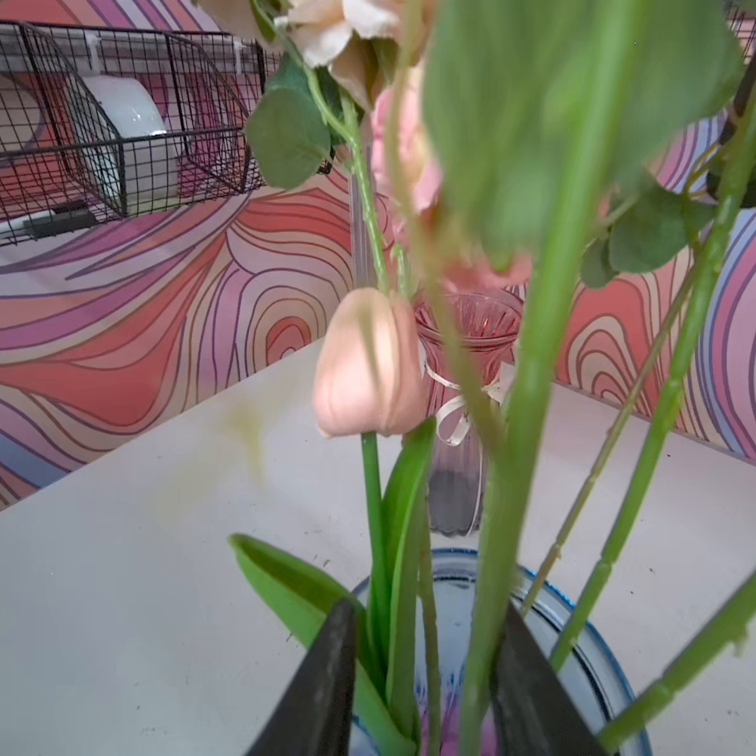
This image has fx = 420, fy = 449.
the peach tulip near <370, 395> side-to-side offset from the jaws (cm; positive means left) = 1.1
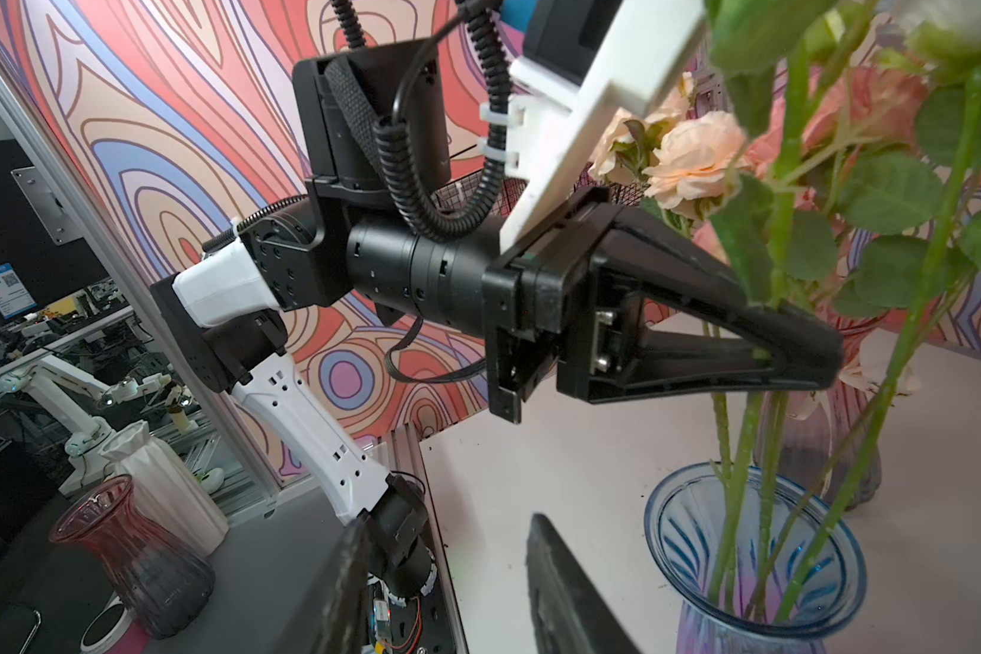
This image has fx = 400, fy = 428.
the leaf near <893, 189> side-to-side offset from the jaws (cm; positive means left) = -22.1
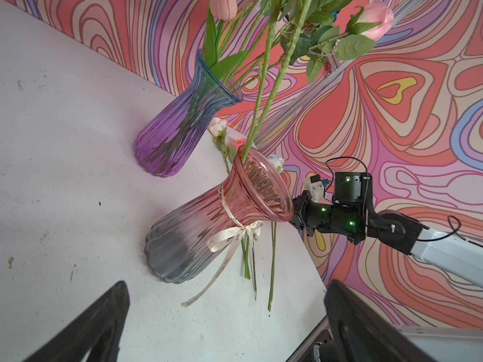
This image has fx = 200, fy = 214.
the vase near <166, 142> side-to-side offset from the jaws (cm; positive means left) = 10.7
